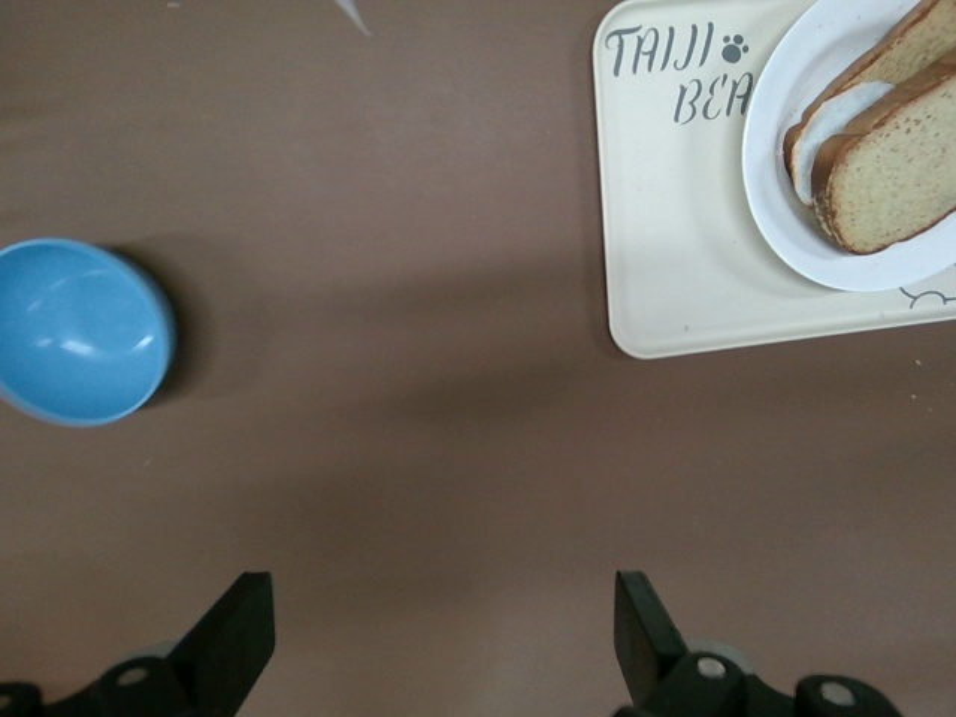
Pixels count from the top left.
**Question:** Horizontal alignment with the plate near (776,209) requires moving which way, left or right?
**Answer:** Right.

**Question:** How far does the arm still need to advance before the fingertips are even with the plate near (776,209)?
**Answer:** 29.6 centimeters.

**Question:** Must the jaws be moved left so they line up with the blue bowl near (76,332)? Return a boolean.
**Answer:** True

**Question:** Fingertips to the tray near (674,254): how far?
**Answer:** 37.3 centimeters.

**Question:** fingertips to the blue bowl near (76,332), forward component along the tool axis only?
**Answer:** 28.4 centimeters.

